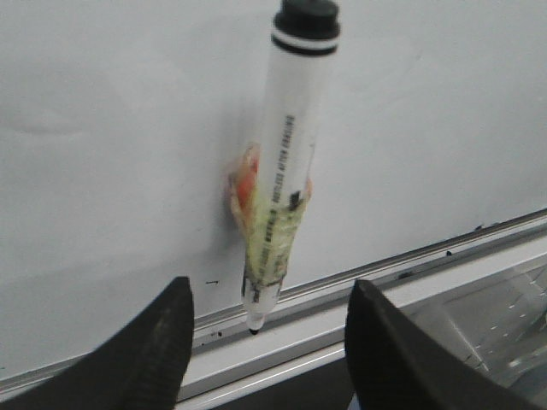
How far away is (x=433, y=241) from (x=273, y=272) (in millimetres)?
128

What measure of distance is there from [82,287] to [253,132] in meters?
0.086

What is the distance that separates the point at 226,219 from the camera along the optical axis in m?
0.161

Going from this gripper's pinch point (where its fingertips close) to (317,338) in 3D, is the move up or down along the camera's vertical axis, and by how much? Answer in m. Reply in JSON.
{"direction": "down", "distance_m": 0.058}

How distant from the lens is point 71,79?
4.11 inches

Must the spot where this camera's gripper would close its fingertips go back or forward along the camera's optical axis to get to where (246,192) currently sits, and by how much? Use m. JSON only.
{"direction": "forward", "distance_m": 0.020}

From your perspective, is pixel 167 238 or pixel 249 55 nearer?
pixel 249 55

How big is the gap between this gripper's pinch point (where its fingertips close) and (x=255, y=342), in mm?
144

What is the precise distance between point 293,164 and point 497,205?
17.2 cm

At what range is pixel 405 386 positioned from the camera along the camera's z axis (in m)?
0.075

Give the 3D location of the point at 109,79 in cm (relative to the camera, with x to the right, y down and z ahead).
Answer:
(-4.2, -2.8, 10.8)

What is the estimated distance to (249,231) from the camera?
5.51 inches

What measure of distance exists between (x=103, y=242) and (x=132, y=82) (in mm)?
61

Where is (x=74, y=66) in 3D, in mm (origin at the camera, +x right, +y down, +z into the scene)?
(-48, -29, 102)

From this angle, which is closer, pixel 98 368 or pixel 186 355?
pixel 98 368

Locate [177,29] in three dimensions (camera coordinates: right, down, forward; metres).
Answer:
(-0.024, -0.039, 0.106)

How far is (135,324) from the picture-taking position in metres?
0.085

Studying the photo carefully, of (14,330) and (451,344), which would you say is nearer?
(14,330)

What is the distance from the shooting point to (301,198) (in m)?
0.129

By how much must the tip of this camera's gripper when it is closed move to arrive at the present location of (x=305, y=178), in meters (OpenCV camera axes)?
(0.010, -0.036, 0.008)

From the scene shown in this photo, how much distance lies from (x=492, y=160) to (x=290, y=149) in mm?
134

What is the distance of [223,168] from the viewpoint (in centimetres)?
14.2

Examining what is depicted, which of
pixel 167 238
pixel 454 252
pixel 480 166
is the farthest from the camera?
pixel 454 252

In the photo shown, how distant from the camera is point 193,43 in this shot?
0.109m

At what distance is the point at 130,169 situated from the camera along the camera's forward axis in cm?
12.8

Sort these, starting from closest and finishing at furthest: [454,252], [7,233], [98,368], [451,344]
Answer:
[98,368], [7,233], [454,252], [451,344]

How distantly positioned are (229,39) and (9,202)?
0.254 feet
